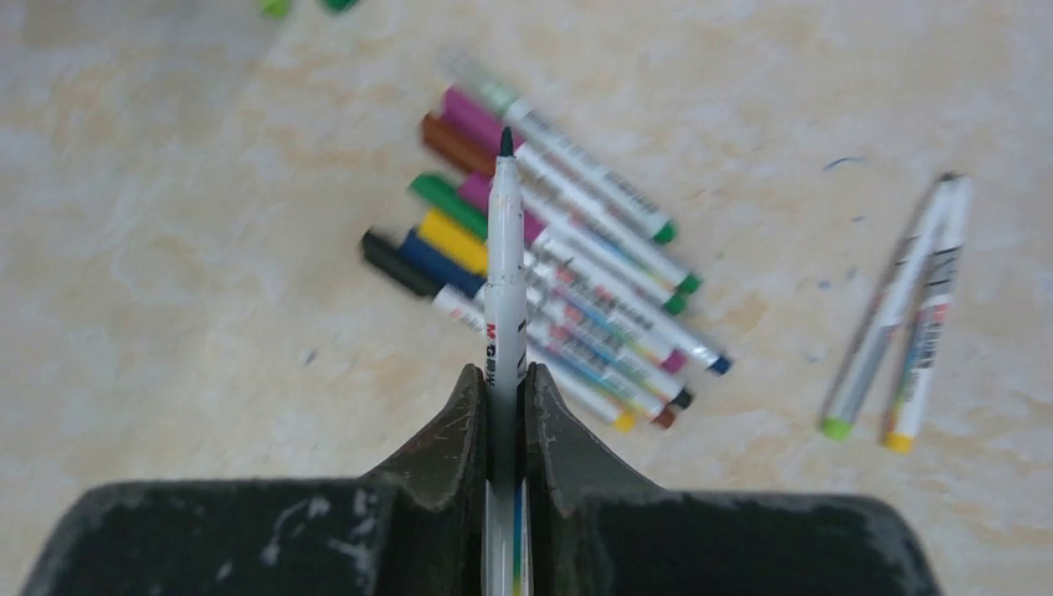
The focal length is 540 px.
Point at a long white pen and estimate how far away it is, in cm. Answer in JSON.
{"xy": [908, 406], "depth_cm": 22.8}
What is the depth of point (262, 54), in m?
0.248
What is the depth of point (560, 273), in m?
0.231
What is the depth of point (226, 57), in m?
0.248
